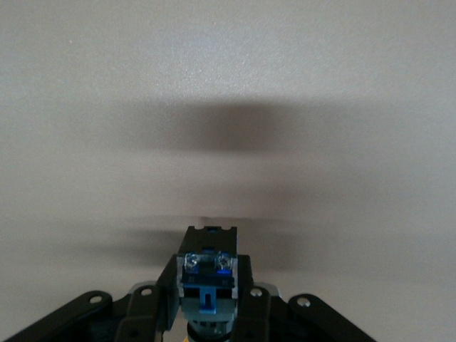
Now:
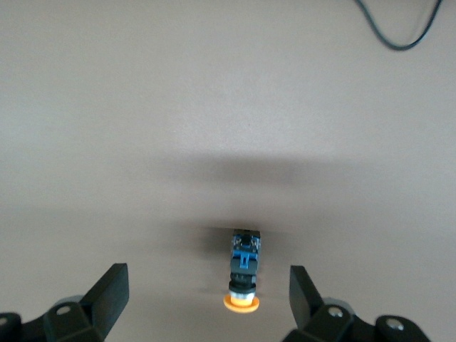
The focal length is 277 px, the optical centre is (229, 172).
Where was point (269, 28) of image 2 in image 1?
out of view
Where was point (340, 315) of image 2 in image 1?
on the gripper
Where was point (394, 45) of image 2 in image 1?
out of view
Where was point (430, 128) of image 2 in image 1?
out of view
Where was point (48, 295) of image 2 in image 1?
out of view
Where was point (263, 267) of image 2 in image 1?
hidden
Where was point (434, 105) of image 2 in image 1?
out of view
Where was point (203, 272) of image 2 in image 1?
hidden
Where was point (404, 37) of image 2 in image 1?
out of view
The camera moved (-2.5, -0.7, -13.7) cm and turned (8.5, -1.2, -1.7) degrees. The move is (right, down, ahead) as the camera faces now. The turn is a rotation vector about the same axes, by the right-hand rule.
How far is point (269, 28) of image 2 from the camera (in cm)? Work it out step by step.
Same point in image 1: out of view, so can't triangulate
Depth by eye: about 29.4 cm
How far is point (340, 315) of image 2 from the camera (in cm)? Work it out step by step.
Same point in image 1: it moves with the camera, so can't triangulate
Depth by eye: about 10.1 cm
